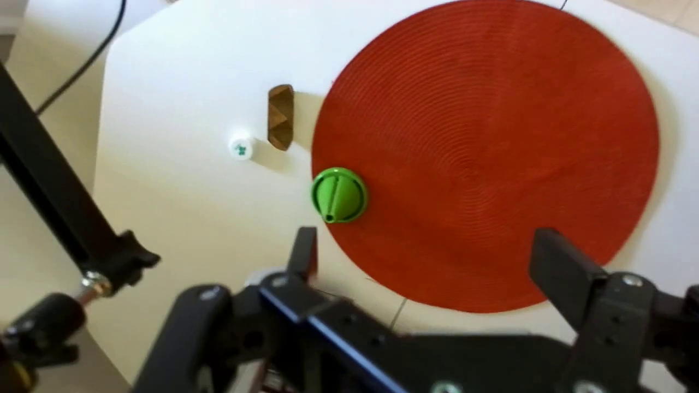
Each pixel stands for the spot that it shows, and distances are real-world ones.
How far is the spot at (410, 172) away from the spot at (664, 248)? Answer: ~0.300 m.
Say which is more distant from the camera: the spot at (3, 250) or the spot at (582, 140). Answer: The spot at (3, 250).
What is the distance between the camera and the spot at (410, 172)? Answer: ~0.470 m.
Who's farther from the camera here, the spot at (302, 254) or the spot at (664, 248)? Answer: The spot at (664, 248).
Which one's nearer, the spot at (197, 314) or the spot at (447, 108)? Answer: The spot at (197, 314).
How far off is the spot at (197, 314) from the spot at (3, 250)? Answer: ~0.841 m.
